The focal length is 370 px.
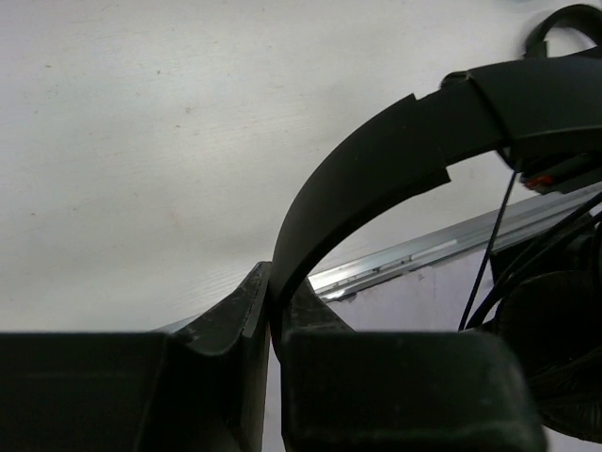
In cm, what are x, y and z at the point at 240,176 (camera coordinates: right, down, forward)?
(-5.7, -5.6, 39.1)

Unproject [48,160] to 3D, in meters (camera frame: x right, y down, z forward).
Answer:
(-0.225, -0.063, 0.335)

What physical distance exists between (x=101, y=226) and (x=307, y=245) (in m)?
0.325

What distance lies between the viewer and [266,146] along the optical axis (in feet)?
1.308

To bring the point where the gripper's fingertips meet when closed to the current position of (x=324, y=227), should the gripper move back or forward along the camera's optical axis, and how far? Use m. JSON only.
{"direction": "back", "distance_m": 0.068}

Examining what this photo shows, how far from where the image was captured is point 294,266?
8.8cm

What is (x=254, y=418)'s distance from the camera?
0.085 metres

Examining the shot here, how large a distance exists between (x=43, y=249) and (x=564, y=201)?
658 mm

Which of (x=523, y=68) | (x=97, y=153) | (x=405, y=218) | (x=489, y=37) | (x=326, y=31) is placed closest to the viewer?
(x=523, y=68)

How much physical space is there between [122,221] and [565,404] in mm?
355

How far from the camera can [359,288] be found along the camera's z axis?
1.442 feet

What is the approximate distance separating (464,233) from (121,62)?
443 mm

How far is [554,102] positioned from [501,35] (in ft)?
1.781

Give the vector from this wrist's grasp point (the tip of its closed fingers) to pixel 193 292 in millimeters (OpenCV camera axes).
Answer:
(-98, 48, 230)

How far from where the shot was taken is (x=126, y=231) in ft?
1.174

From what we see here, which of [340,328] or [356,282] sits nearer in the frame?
[340,328]

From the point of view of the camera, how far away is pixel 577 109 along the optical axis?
0.215 feet

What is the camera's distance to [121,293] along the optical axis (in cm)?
35.8

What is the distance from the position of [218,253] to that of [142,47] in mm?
216

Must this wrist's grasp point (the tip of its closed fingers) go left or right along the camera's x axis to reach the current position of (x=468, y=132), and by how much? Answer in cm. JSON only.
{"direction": "right", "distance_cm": 3.8}

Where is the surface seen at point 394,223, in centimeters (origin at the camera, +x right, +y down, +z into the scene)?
(12.3, -0.7, 45.2)

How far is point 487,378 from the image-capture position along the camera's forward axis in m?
0.031

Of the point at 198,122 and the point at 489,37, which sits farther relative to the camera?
the point at 489,37

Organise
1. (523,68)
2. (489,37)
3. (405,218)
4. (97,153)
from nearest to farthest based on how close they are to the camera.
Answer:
1. (523,68)
2. (97,153)
3. (405,218)
4. (489,37)

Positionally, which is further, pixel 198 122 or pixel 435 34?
pixel 435 34

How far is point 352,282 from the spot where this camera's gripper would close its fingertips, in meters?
0.300

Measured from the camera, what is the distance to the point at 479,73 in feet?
0.251
